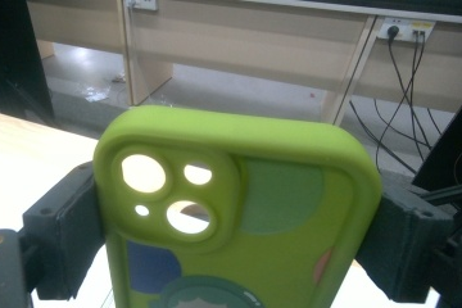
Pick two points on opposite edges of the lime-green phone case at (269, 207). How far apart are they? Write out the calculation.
Real size ≈ 7.7 cm
Edge pixels: (100, 207), (375, 207)
Size in the image = 375 − 100 = 275 px
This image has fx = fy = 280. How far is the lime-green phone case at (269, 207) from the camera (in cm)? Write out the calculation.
Distance = focal length × real size ÷ size in the image = 280 × 7.7 ÷ 275 = 7.8 cm
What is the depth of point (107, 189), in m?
0.08
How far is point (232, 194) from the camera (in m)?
0.07
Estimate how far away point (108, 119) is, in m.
1.68
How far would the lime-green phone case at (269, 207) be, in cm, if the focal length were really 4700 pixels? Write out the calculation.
Distance = focal length × real size ÷ size in the image = 4700 × 7.7 ÷ 275 = 131.6 cm
